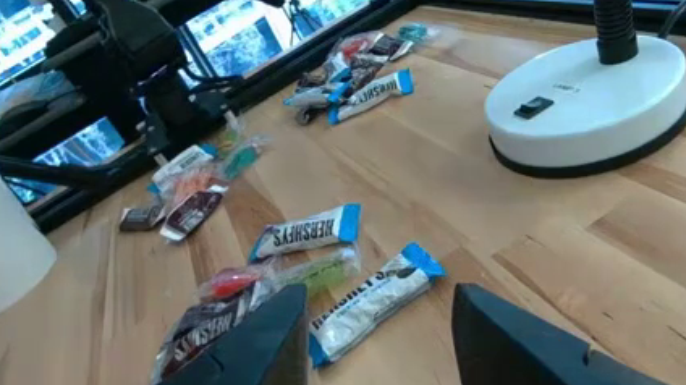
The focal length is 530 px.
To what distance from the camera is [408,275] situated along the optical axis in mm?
301

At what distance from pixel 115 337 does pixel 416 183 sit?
0.27 meters

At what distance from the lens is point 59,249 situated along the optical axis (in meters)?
0.62

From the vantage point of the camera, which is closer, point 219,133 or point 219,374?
point 219,374

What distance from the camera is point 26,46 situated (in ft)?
10.87

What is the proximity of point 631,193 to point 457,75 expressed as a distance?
0.26 metres

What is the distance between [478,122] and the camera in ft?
1.40

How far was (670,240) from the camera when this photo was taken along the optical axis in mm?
258

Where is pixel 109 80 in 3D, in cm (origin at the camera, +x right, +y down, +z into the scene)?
(-48.5, -23.2, 108.6)

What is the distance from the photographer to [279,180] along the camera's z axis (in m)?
0.50

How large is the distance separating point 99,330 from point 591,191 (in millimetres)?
386

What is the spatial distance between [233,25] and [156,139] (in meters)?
2.96

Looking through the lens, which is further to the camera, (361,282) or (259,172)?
(259,172)

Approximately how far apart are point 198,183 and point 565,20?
405 mm

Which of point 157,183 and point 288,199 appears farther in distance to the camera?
point 157,183

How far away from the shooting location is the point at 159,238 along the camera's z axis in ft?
1.71

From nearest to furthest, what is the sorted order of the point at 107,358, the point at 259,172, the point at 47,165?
the point at 107,358 < the point at 259,172 < the point at 47,165

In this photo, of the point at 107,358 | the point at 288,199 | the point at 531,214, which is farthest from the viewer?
the point at 288,199

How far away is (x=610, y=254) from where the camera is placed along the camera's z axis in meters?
0.27

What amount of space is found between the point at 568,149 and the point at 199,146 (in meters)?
0.49

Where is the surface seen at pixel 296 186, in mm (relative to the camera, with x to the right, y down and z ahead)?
(-42, -5, 478)

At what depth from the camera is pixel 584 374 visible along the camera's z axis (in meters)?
0.07

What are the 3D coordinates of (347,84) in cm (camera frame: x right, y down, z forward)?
(0.4, -11.9, 58.7)
